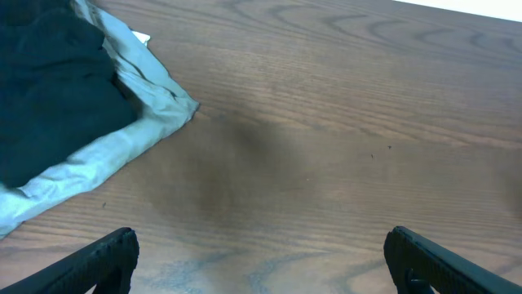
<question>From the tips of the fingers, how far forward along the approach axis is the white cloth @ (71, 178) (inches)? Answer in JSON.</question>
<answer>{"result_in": 7.5}</answer>
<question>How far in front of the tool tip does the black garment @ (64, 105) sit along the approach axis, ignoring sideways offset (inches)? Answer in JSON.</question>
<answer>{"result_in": 8.2}</answer>
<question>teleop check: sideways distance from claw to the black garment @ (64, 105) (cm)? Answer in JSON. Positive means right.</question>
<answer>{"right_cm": -21.9}</answer>
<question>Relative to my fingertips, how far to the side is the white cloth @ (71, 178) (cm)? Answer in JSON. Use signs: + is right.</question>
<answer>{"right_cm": -22.4}</answer>
